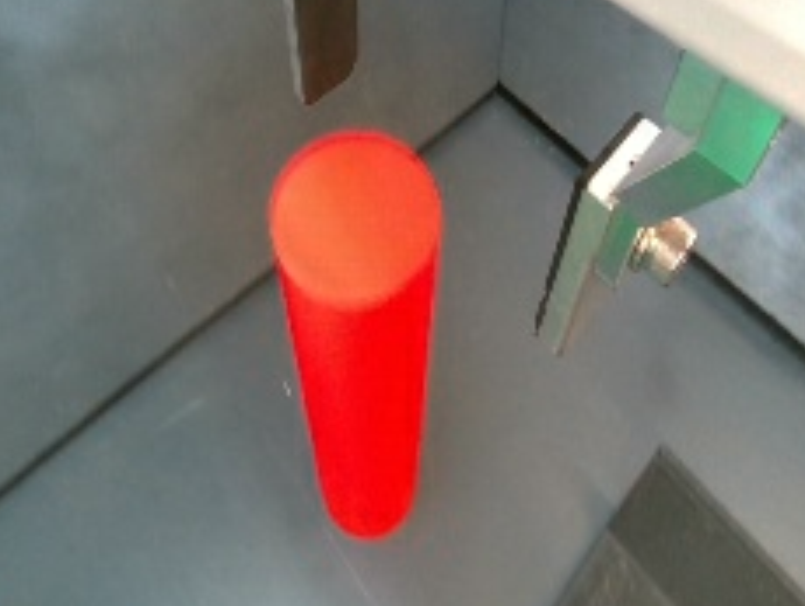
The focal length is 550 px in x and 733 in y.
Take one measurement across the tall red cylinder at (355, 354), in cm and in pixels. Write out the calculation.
Real span ≈ 15.0 cm
Edges: (355, 131), (355, 534)
Apparent span = 534 - 131 = 403 px
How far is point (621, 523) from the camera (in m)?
0.26
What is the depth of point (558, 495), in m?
0.28
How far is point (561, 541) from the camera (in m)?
0.27
